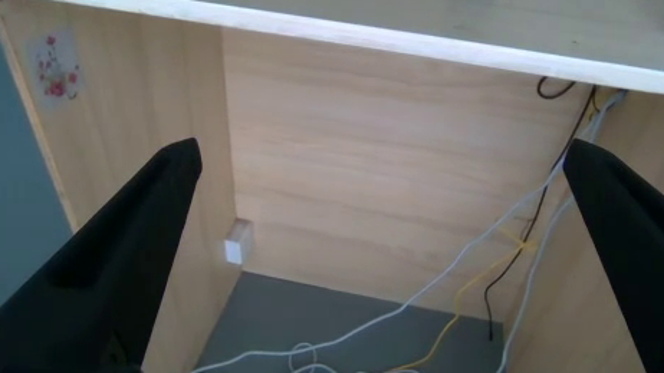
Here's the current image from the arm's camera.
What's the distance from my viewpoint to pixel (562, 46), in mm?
363 mm

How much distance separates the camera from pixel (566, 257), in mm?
865 mm

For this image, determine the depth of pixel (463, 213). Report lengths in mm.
1042 mm

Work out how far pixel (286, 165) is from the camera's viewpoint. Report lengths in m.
1.049 m

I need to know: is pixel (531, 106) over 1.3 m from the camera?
no

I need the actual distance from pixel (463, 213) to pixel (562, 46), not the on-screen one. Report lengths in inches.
27.9 in

